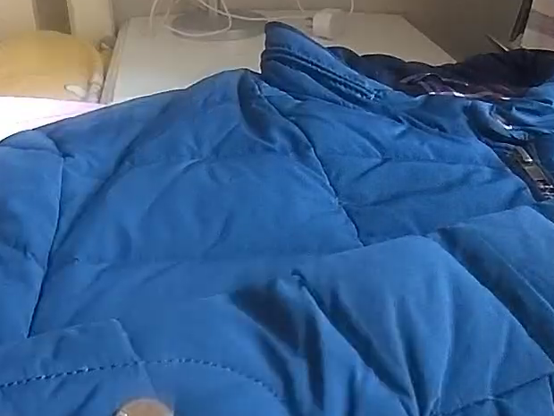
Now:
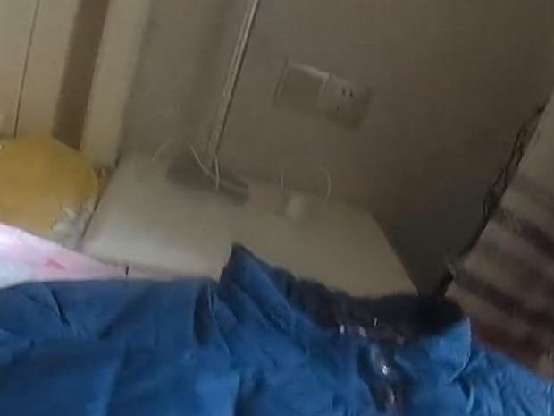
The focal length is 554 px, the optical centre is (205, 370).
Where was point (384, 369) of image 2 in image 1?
[505, 127]
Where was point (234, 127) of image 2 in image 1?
out of view
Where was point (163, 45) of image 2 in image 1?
out of view
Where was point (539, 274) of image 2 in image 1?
out of view
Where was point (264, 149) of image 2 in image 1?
out of view
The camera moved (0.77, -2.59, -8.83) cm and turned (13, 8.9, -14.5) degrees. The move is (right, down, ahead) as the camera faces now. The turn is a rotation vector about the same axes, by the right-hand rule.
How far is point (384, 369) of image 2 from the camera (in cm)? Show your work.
In image 1: (505, 127)
Lens distortion: too large to triangulate
Depth by eye ≈ 33.4 cm
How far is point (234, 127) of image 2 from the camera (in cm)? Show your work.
In image 1: out of view, so can't triangulate
Depth by eye ≈ 97.5 cm
